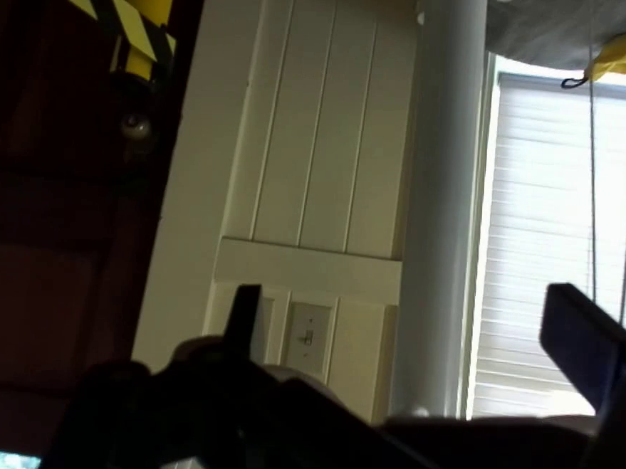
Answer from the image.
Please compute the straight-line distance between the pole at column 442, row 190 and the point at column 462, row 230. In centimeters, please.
2.5
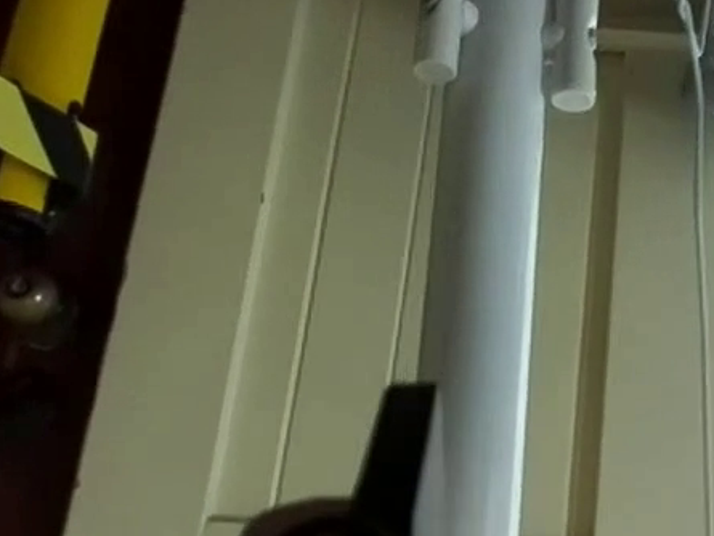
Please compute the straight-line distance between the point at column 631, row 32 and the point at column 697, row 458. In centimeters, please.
39.1
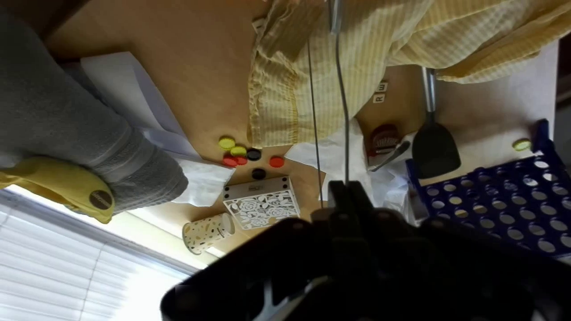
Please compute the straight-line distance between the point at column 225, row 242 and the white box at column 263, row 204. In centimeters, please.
26.9
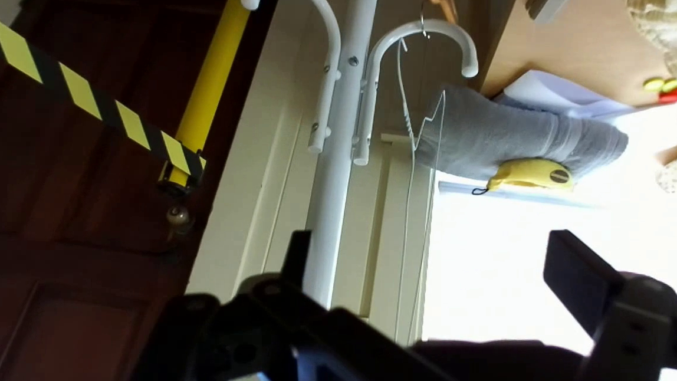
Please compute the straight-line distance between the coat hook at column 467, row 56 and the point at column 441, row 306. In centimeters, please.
66.0
